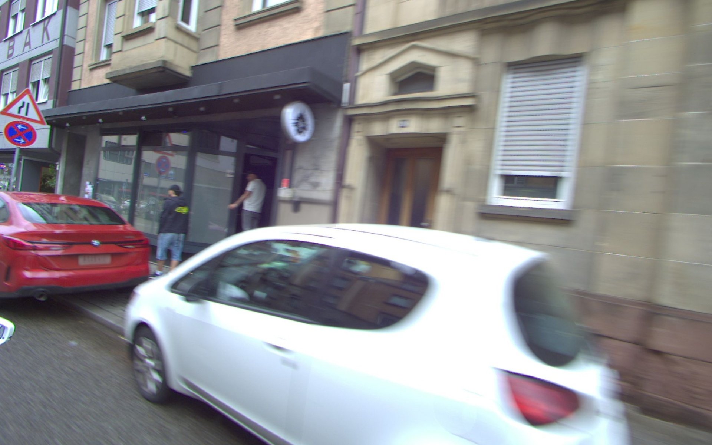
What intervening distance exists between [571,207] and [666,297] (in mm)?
1215

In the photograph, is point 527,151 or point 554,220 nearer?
point 554,220

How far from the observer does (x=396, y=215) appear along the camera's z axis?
6.63 m

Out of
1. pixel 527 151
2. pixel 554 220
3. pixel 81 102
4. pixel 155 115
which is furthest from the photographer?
pixel 81 102

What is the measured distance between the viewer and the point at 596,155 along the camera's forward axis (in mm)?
4009

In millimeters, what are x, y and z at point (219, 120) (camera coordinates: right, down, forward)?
(-2769, -2161, 7326)

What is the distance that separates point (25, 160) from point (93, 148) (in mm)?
5664

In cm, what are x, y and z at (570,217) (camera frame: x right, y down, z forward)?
(235, -16, 405)

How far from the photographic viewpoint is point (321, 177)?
5.89m

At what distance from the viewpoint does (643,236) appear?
12.1 ft

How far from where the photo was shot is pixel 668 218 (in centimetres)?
358

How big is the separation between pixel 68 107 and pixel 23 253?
6.88m

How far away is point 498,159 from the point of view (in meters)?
4.72

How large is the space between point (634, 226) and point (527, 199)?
1.14 metres

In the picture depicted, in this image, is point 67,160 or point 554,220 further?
point 67,160

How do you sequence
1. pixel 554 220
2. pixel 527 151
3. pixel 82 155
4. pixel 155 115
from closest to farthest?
pixel 554 220 < pixel 527 151 < pixel 155 115 < pixel 82 155

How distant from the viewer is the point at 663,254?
141 inches

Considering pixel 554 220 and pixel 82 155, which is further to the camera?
pixel 82 155

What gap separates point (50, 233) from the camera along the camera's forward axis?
4.31 m

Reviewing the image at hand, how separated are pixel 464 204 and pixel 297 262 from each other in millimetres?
2639

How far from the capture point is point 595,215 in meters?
3.98

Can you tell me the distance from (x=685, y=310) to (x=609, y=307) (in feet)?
1.91

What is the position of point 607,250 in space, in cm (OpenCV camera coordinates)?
(263, 18, 386)
